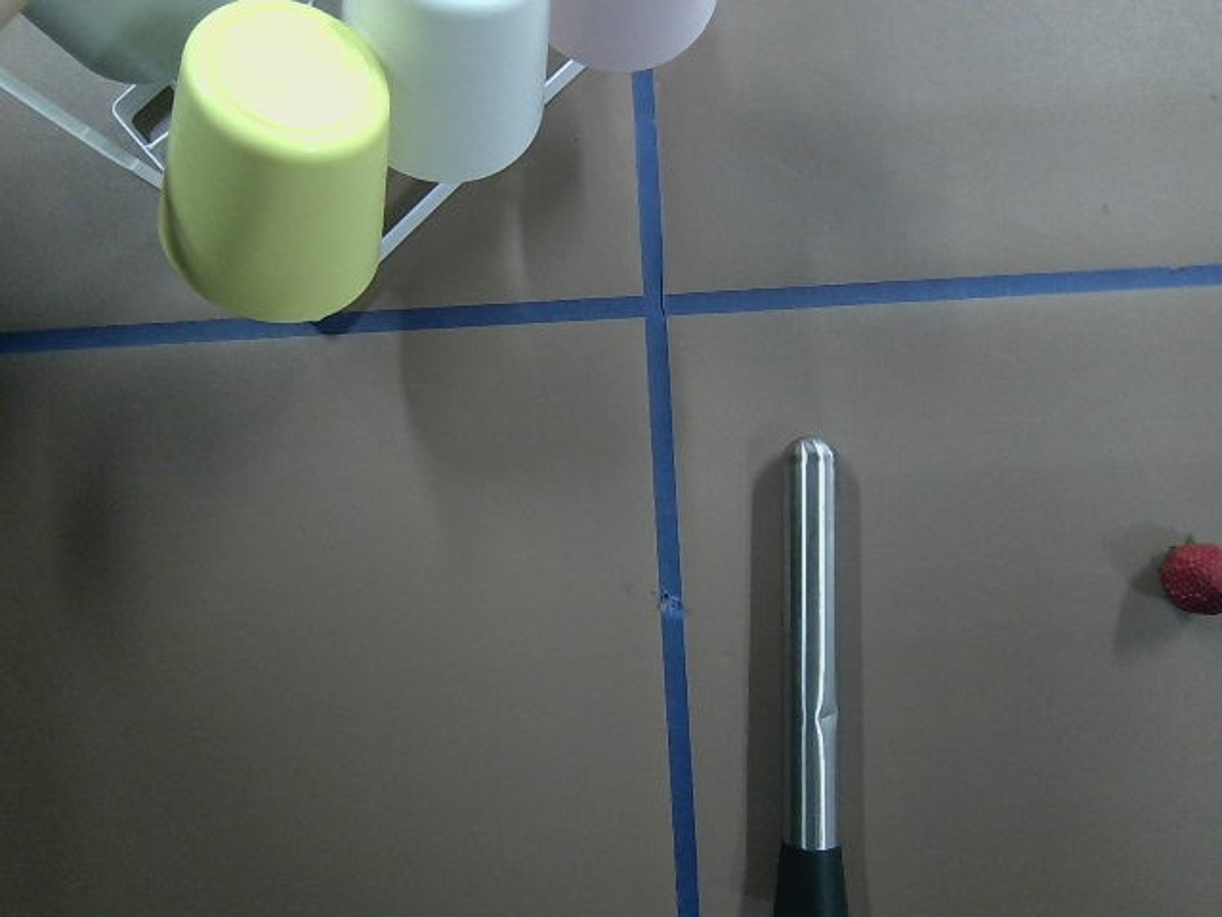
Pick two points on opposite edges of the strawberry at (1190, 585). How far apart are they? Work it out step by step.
Real size ≈ 3.0 cm
Edge pixels: (1190, 541), (1190, 612)
Size in the image = 612 - 541 = 71 px
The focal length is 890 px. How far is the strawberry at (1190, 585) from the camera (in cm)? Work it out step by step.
Distance from the camera = focal length * real size / size in the image = 890 * 3.0 / 71 = 37.6 cm
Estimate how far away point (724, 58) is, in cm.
40.2
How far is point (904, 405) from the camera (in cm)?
39.7
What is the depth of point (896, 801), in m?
0.392
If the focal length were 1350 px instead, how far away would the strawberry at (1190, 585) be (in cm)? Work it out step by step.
Distance from the camera = focal length * real size / size in the image = 1350 * 3.0 / 71 = 57.0 cm
